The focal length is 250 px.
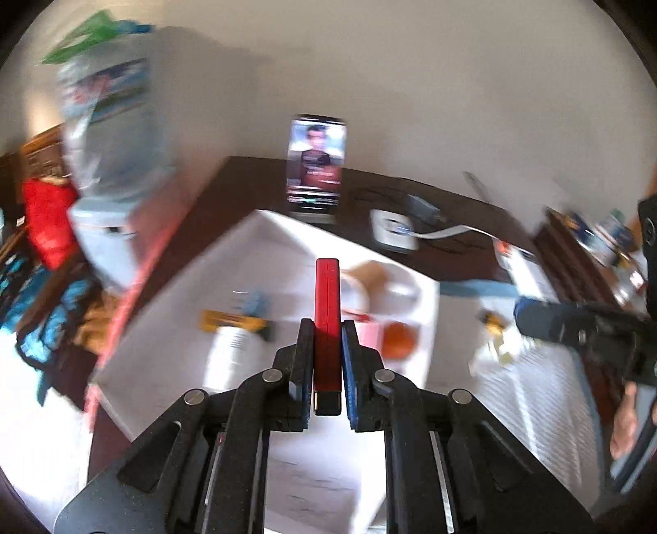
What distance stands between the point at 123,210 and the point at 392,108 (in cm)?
67.3

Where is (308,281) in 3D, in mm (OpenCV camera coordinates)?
(-22, 16, 315)

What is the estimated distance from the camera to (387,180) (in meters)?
0.59

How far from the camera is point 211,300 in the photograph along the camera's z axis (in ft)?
0.88

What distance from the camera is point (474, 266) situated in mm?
407

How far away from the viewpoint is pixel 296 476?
0.16m

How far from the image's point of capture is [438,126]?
1.761ft

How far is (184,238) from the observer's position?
0.33 meters

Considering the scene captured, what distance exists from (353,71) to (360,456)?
2.239 ft

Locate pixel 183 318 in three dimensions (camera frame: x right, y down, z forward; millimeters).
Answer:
(-155, 54, 241)

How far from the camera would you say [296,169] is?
374 mm

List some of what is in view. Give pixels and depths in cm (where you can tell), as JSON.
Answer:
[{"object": "white tray", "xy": [263, 229], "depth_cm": 34.7}, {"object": "brown cup", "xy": [369, 275], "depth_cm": 27.1}, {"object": "orange ball", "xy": [400, 338], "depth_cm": 24.3}, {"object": "red flat bar", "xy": [327, 296], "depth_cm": 12.0}, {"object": "water dispenser", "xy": [110, 136]}, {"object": "stand", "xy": [313, 217], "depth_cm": 39.4}]

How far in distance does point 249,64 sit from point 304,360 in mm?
640

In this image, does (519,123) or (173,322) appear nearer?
(173,322)

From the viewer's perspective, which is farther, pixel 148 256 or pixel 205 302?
pixel 148 256

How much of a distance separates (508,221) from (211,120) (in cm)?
87.6

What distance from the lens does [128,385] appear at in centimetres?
17.0
